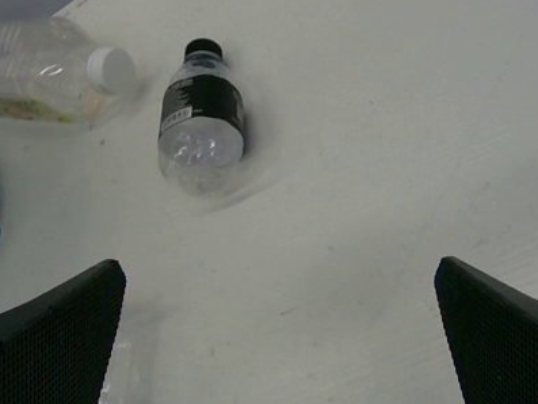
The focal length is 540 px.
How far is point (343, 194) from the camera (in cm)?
36.7
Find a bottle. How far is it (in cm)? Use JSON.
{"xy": [202, 125], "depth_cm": 36.8}
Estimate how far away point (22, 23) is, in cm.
49.0
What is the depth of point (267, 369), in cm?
35.2
